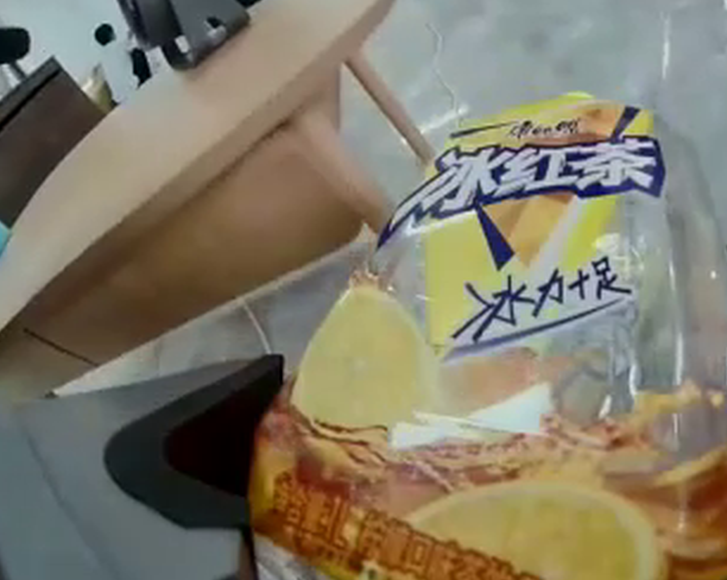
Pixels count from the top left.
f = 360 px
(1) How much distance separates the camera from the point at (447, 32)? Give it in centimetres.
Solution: Somewhere near 105 cm.
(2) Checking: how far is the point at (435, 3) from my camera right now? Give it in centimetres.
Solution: Looks like 125 cm.
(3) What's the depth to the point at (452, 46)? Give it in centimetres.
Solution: About 99 cm from the camera.
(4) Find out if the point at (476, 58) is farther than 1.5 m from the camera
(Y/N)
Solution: N
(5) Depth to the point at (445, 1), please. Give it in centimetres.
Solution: Looks like 122 cm.
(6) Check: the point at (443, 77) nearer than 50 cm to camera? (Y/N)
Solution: N
